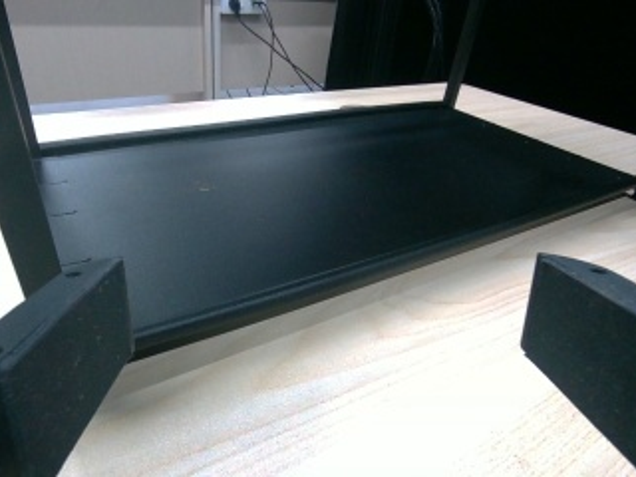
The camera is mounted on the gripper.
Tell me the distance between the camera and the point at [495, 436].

around 14.5 centimetres

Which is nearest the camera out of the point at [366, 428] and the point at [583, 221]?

the point at [366, 428]

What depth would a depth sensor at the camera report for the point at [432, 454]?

around 13.7 centimetres

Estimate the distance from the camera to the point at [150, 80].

around 137.1 centimetres

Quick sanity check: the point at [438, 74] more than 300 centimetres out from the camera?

no

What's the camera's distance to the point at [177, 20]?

around 133.3 centimetres

